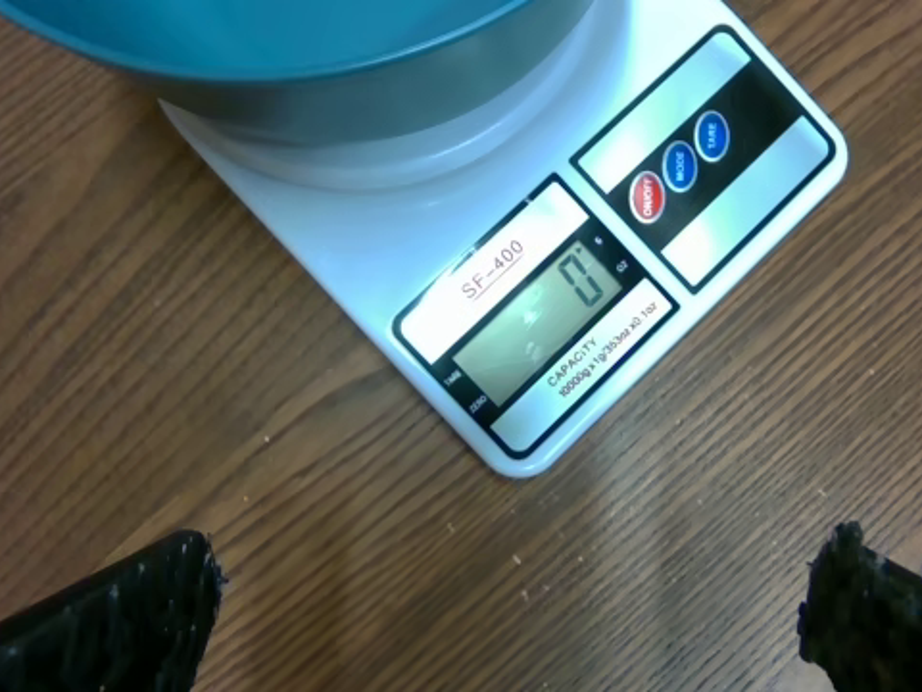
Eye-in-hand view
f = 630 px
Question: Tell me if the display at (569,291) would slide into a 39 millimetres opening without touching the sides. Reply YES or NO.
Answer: YES

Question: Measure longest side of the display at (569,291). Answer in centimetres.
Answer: Approximately 5.0 centimetres.

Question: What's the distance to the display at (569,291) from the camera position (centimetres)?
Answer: The display at (569,291) sits about 18.4 centimetres away.

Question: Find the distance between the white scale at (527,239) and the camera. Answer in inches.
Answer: That's 7.2 inches.

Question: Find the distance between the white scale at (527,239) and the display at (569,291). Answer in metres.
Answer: roughly 0.020 metres

